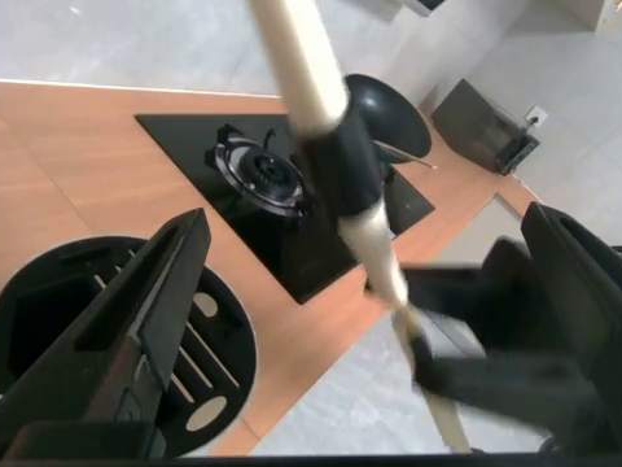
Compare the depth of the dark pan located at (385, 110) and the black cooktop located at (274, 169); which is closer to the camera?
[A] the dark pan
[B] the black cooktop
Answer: B
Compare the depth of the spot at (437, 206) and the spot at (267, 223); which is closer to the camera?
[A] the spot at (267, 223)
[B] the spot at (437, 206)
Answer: A
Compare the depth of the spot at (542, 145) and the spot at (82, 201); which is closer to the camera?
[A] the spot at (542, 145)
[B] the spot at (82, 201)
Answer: B
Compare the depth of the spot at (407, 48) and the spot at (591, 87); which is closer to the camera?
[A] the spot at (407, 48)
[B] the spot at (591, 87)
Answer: A
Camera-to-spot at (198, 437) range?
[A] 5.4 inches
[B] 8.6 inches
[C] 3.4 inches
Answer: B
